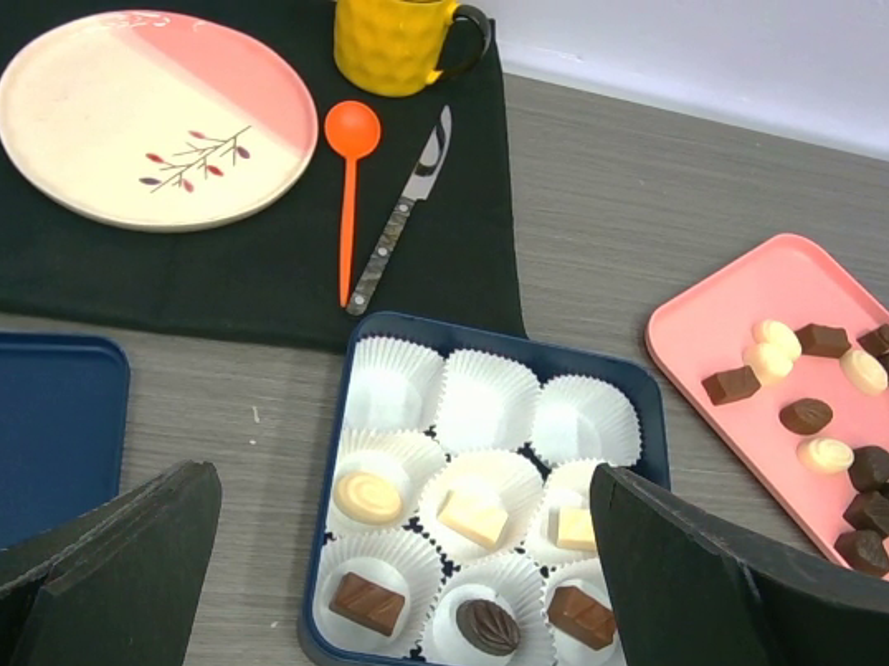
- distance left right from fingers to the brown chocolate near (737,384) in centimetres? Format: JSON Count right as positive.
- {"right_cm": 22}
- Hey, is the knife within 63 cm of your fingertips right now? Format: JSON
- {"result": true}
- Along the approach direction, how far is the brown chocolate near (737,384) past the fingertips in centimetres? Format: JSON
- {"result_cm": 21}
